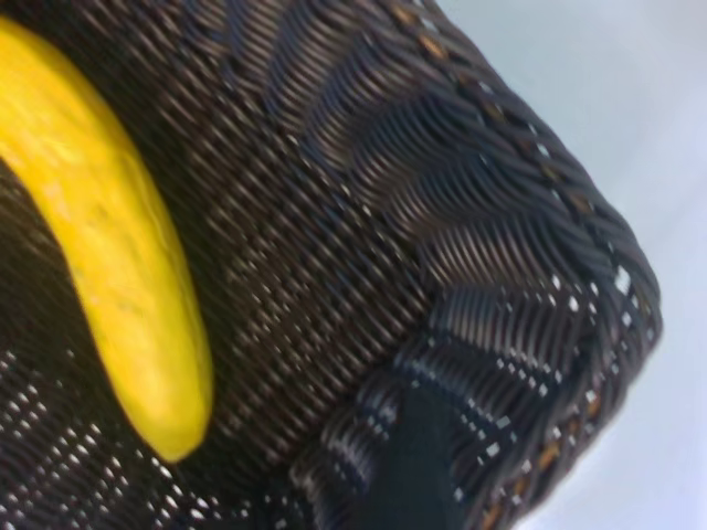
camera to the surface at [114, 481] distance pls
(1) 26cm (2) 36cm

(1)

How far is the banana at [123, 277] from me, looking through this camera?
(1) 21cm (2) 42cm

(1)

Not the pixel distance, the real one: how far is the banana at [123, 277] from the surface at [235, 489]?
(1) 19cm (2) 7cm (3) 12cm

(3)

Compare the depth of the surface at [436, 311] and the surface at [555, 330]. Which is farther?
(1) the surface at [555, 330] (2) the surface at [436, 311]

(2)

